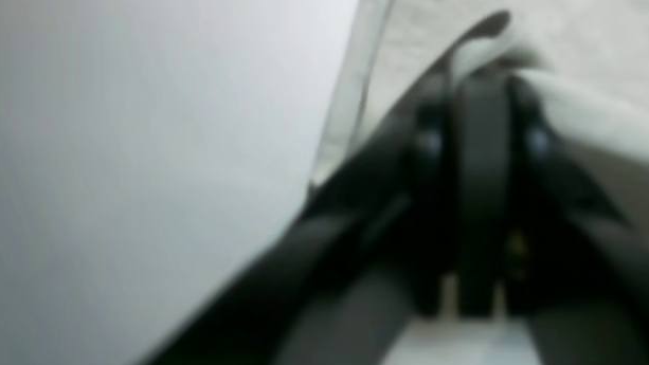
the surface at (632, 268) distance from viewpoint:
6.6 cm
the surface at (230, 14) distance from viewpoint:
21.1 cm
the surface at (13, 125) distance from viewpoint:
20.7 cm
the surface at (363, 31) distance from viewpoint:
21.0 cm
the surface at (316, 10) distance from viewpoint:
21.1 cm
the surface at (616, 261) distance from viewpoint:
6.7 cm
